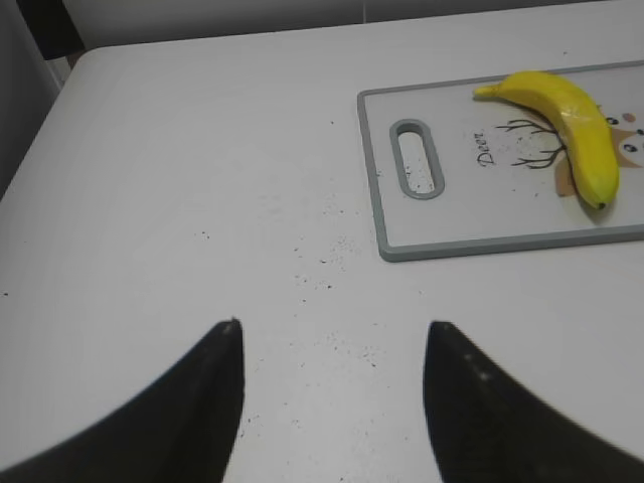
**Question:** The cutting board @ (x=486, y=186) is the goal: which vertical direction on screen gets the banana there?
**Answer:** Down.

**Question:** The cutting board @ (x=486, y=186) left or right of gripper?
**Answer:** Right.

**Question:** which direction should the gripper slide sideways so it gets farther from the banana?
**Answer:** Left.

